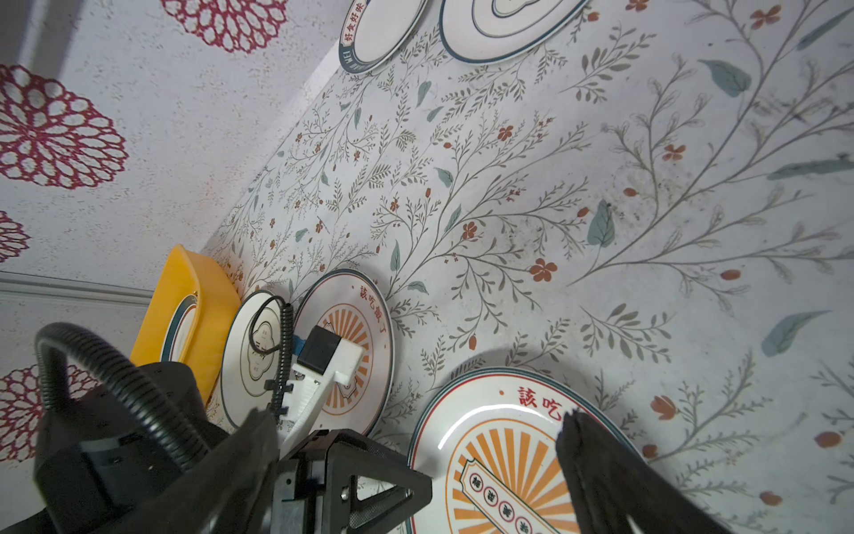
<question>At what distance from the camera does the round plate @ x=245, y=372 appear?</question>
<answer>454 mm</answer>
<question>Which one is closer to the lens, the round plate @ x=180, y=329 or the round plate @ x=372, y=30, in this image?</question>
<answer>the round plate @ x=372, y=30</answer>
